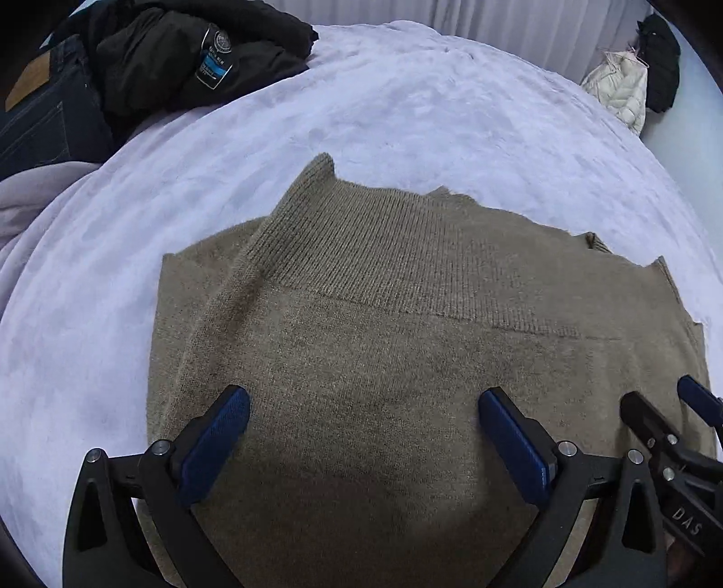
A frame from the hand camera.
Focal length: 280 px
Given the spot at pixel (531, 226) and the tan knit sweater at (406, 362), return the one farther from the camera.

the spot at pixel (531, 226)

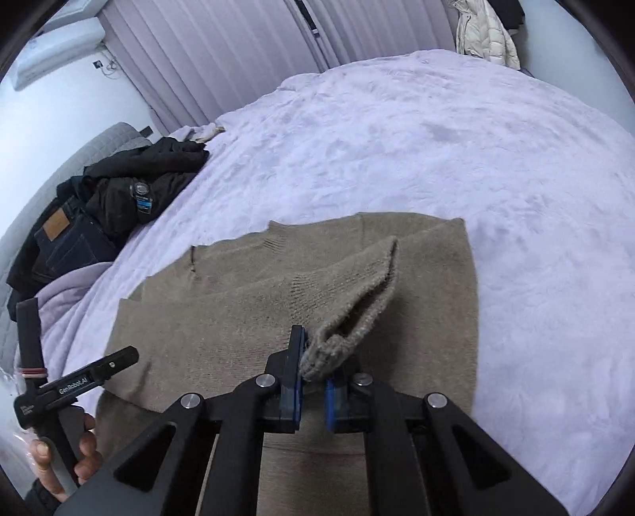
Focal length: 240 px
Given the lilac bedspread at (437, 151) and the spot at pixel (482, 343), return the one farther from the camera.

the lilac bedspread at (437, 151)

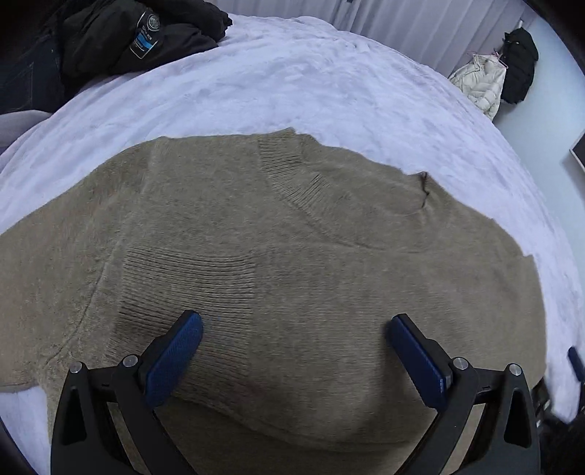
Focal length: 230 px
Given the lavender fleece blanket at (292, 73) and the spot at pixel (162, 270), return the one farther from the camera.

the lavender fleece blanket at (292, 73)

